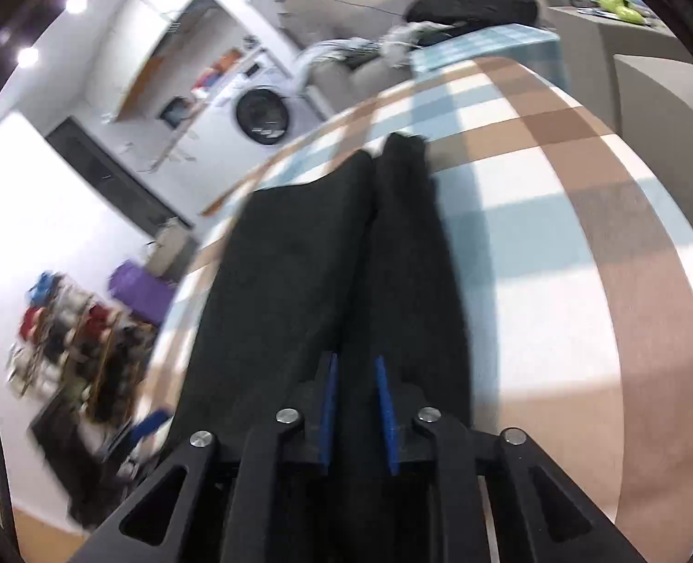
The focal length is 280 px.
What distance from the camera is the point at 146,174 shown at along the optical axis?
2563 millimetres

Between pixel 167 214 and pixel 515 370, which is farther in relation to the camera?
pixel 167 214

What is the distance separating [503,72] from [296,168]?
0.391 meters

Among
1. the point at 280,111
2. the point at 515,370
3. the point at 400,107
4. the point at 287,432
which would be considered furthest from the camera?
the point at 280,111

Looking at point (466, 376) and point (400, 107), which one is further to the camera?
point (400, 107)

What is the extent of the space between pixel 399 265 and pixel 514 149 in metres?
0.168

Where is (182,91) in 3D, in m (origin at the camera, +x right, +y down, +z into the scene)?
(-1.763, -2.050, 2.145)

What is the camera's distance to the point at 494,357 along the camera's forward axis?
130 mm

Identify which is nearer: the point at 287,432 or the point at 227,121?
the point at 287,432

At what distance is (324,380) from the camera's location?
100 millimetres

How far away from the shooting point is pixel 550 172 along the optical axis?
6.54 inches

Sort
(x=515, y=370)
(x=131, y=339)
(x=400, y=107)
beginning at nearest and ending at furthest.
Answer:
1. (x=515, y=370)
2. (x=400, y=107)
3. (x=131, y=339)

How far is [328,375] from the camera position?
0.340 ft

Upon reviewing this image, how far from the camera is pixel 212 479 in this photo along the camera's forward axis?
5.5cm

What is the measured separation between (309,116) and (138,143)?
224.0 cm

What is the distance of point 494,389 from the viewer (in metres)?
0.121

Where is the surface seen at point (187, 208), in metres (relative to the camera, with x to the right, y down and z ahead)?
(-1.968, -0.917, 3.033)

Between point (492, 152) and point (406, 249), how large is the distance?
0.491 ft

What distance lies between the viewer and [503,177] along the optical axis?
0.193 metres

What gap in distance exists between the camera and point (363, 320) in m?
0.158

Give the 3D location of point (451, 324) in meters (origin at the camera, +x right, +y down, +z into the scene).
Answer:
(0.054, 0.022, 0.138)

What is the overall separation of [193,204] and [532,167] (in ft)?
11.540

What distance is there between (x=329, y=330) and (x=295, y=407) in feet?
0.261
